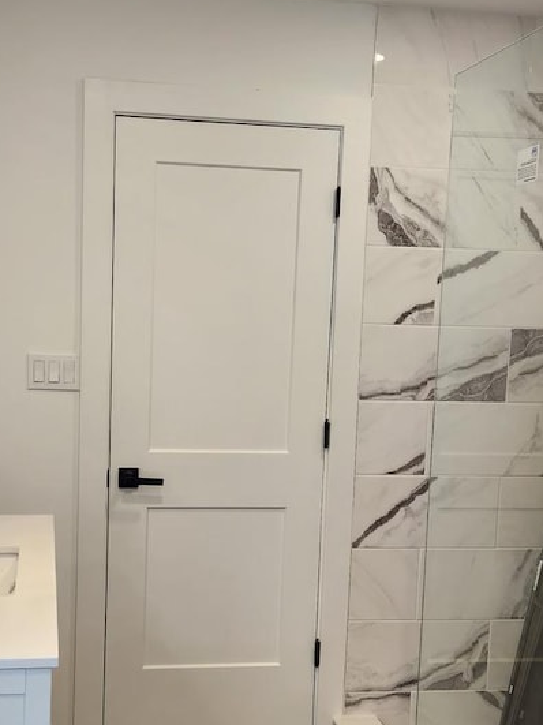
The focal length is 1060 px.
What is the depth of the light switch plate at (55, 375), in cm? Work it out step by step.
Edge pixels: (27, 372), (78, 372)
Actual size ≈ 15.2 cm
Size in pixels = 78 - 27 = 51 px
Distance = focal length · actual size / size in pixels = 1060 · 15.2 / 51 = 315.9 cm
